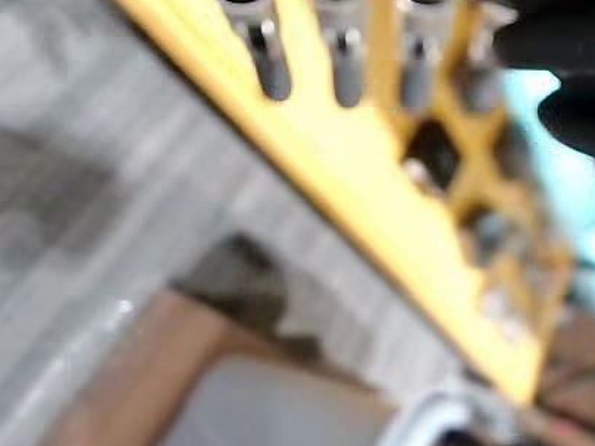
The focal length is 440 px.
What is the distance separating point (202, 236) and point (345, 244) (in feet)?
1.054

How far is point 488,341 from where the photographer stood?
0.910m

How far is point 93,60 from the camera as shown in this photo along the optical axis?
1.879 feet

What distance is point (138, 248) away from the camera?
0.656 metres

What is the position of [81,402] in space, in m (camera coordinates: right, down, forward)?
(-0.269, 0.226, 0.633)

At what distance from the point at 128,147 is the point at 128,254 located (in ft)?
0.475

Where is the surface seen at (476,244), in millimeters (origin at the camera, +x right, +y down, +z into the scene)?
(344, 41, 819)

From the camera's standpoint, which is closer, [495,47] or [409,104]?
[495,47]

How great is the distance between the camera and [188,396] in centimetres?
54.6

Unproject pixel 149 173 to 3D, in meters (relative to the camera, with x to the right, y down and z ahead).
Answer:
(-0.199, -0.069, 0.643)

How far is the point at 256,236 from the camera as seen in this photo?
0.774 m

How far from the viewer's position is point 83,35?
560 millimetres

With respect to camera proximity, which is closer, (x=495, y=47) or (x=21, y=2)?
(x=495, y=47)

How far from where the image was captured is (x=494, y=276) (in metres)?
0.880

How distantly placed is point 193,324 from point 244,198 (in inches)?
8.80

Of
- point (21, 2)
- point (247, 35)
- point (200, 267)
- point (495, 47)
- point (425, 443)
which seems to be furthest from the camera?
point (200, 267)

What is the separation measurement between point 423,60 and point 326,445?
1.098 feet

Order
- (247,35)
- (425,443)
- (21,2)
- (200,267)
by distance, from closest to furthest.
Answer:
(247,35) → (425,443) → (21,2) → (200,267)

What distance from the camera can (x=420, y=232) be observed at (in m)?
0.707

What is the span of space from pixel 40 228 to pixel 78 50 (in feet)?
0.705

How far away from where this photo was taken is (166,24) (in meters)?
0.430

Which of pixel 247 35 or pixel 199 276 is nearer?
pixel 247 35

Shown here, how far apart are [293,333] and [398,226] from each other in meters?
0.327
